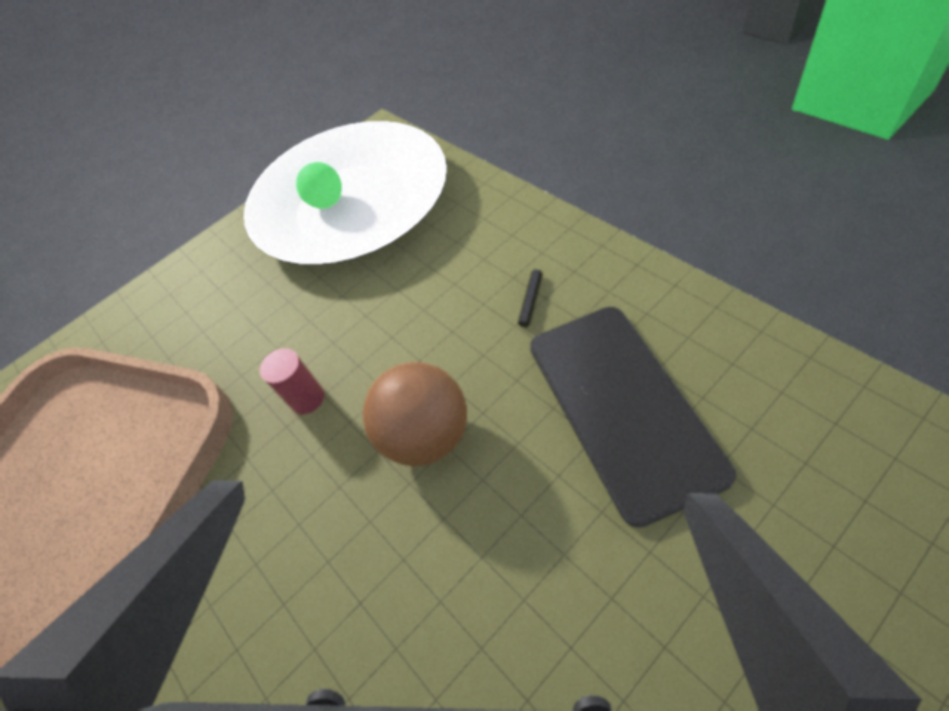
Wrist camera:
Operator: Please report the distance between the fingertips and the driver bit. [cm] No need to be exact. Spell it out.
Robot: thirty-one centimetres
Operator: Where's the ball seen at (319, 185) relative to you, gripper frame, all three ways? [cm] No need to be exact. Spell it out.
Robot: fourteen centimetres left; two centimetres up; forty-one centimetres forward
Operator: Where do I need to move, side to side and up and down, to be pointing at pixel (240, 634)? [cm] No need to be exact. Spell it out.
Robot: fourteen centimetres left; twenty centimetres down
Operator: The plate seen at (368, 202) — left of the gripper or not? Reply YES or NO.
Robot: YES
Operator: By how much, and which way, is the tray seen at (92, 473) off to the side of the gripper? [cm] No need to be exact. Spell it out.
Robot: twenty-eight centimetres left
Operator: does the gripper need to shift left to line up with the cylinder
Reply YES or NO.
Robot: YES
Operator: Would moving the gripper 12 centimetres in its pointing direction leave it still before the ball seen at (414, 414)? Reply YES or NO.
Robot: YES
